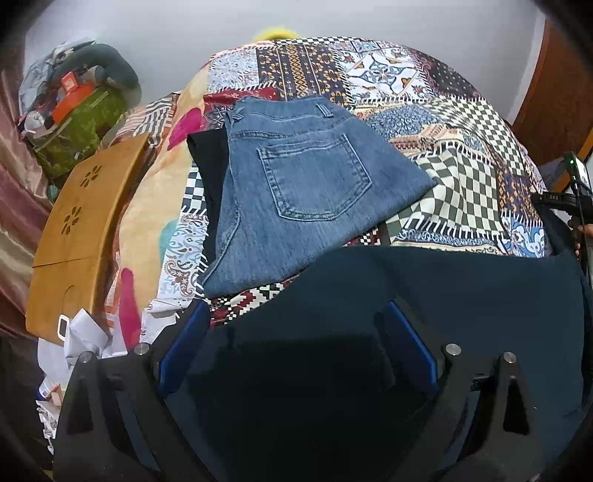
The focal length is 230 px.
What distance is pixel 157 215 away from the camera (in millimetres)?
271

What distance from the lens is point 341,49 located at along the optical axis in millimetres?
420

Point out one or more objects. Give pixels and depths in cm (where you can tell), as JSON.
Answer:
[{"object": "patchwork bed", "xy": [463, 177], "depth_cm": 20.0}, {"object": "black garment", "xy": [208, 167], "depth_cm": 31.3}, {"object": "wooden board", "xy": [81, 222]}]

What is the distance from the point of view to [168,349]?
2.65 inches

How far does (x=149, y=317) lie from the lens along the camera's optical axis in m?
0.20

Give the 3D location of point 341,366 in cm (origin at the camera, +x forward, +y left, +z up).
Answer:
(11.2, -2.4, -7.1)

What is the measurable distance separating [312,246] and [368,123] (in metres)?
0.25

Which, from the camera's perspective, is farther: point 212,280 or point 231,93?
point 231,93

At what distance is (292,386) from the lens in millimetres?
108

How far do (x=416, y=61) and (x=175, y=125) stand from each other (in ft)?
1.90

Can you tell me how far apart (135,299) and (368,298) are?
236 mm

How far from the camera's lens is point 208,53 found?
34.22 inches

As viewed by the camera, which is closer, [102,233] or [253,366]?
[253,366]

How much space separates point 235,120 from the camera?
0.963 feet

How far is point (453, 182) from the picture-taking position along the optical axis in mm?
178

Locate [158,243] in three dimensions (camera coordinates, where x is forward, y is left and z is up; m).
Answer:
(0.243, 0.171, -0.006)

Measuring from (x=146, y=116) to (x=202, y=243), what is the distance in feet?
2.08

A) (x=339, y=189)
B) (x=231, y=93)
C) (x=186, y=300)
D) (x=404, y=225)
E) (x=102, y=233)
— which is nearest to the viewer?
(x=404, y=225)
